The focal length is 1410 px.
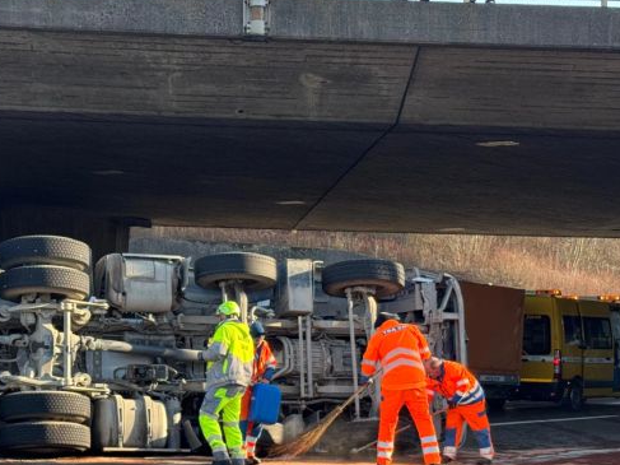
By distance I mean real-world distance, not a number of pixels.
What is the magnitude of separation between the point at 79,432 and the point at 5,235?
11.8m

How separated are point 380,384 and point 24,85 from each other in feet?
18.2

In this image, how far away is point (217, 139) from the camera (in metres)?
18.4

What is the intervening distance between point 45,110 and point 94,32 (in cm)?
168

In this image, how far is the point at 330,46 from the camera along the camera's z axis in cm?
1570

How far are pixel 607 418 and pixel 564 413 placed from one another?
1.16m

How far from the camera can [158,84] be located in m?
16.3

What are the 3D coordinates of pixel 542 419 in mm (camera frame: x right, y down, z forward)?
(3668, 2947, 22314)

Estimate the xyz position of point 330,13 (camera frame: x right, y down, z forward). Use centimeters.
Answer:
(22, -241, 1553)

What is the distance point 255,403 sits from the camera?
42.8 ft

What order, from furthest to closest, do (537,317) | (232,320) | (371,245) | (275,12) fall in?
(371,245) → (537,317) → (275,12) → (232,320)

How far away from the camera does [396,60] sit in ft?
52.4

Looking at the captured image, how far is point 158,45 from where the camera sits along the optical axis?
613 inches

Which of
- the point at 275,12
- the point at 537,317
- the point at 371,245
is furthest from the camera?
the point at 371,245

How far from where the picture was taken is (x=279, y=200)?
82.7 feet

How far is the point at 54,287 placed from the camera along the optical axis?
44.1ft

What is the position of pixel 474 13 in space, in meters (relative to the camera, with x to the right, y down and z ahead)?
(1.81, -2.41, 15.60)

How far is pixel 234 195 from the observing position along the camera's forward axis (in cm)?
2454

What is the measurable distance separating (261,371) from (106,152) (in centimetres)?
721

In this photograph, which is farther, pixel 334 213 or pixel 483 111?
pixel 334 213

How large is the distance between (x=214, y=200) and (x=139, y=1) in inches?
405

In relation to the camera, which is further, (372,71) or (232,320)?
(372,71)

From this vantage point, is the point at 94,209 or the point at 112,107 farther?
the point at 94,209
